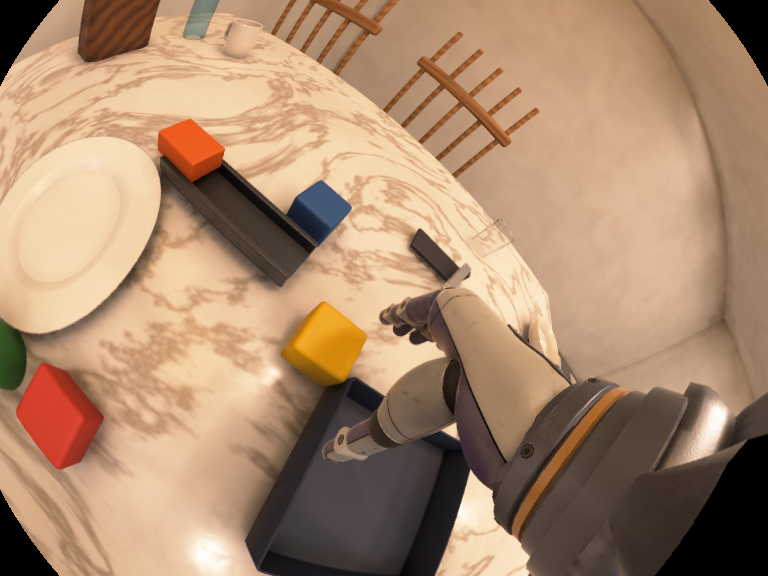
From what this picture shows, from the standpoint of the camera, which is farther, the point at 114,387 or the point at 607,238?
the point at 607,238

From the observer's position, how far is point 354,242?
1.239 feet

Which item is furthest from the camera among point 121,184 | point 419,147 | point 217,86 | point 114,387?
point 419,147

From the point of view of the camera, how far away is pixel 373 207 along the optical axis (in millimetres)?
442

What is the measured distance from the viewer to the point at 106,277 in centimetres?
14.1

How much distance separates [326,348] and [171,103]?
472mm

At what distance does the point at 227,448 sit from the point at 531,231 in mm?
2805

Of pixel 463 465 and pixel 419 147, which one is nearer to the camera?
pixel 463 465

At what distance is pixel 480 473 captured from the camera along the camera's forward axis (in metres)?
0.064

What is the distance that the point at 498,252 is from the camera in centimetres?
73.4

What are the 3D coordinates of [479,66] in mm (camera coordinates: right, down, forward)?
(782, -1813, 1496)

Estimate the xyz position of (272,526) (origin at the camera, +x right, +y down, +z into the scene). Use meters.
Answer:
(-0.086, 0.183, 0.128)

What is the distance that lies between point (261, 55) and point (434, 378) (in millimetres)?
850

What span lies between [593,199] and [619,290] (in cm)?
128.1

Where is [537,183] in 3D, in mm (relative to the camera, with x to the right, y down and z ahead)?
(1418, -965, 1996)

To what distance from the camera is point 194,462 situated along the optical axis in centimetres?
14.8

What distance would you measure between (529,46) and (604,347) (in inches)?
152.89

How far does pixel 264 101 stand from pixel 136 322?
0.462 meters

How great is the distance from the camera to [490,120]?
782 millimetres

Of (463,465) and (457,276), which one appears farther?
(457,276)

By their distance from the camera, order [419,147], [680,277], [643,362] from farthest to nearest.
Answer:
[643,362]
[680,277]
[419,147]

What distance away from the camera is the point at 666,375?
2098 mm

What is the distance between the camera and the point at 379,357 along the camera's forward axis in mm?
320
